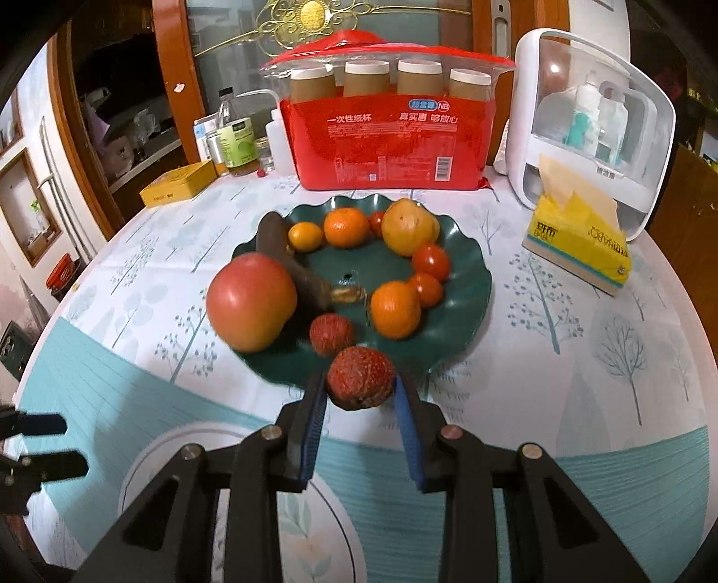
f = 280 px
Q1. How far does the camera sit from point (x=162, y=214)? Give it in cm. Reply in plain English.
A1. The range from the camera to point (x=162, y=214) is 42.9 centimeters.

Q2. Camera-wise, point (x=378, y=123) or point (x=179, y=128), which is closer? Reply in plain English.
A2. Of point (x=378, y=123) and point (x=179, y=128), the camera is closer to point (x=378, y=123).

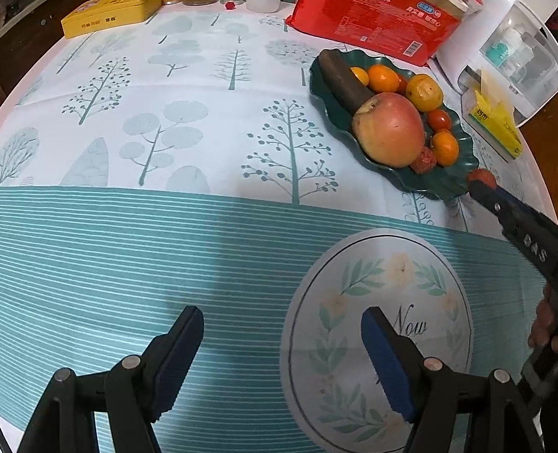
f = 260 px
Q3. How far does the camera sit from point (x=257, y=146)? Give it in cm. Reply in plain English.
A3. The range from the camera to point (x=257, y=146) is 22.4 centimeters.

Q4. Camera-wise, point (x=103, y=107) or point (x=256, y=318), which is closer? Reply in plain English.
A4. Of point (x=103, y=107) and point (x=256, y=318), the camera is closer to point (x=256, y=318).

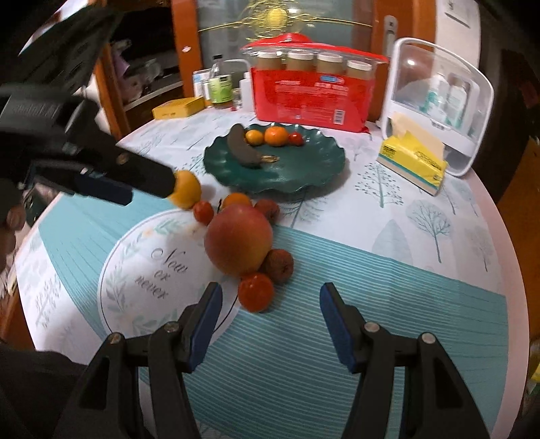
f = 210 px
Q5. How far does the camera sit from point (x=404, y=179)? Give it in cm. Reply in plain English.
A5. The range from the camera to point (x=404, y=179) is 31.9 centimeters.

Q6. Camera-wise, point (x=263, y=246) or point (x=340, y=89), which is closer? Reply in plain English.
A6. Of point (x=263, y=246) and point (x=340, y=89), the camera is closer to point (x=263, y=246).

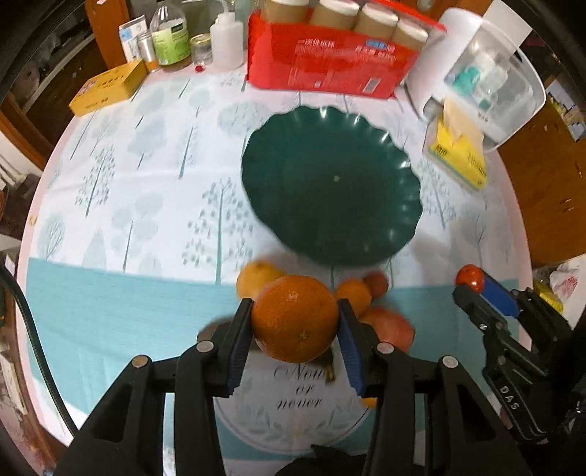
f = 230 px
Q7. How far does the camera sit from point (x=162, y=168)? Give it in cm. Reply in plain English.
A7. The range from the camera to point (x=162, y=168) is 26.1 centimeters.

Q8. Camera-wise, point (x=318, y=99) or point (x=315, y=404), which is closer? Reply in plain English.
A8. Of point (x=318, y=99) and point (x=315, y=404), the camera is closer to point (x=315, y=404).

